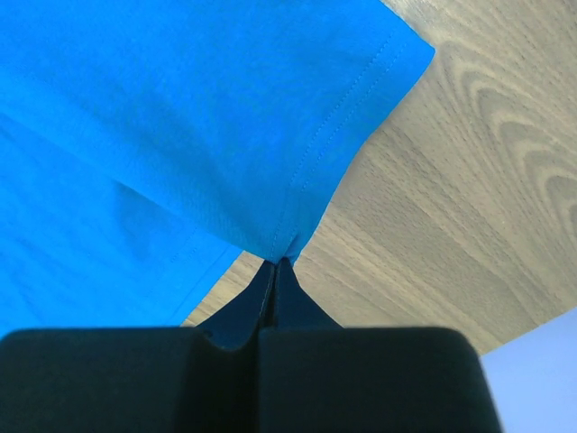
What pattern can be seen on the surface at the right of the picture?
It has a wavy, curving wood grain pattern.

Determine whether the spot at (37, 294) or the shirt seen at (179, 108) is closer to the camera.
the shirt seen at (179, 108)

Of the spot at (389, 251) and the spot at (20, 86), which lies nearer to the camera?
the spot at (20, 86)

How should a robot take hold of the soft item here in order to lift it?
Pinch its edge and lift gently

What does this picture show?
A dark gripper is pinching the edge of a piece of blue fabric that lies on a wooden surface.

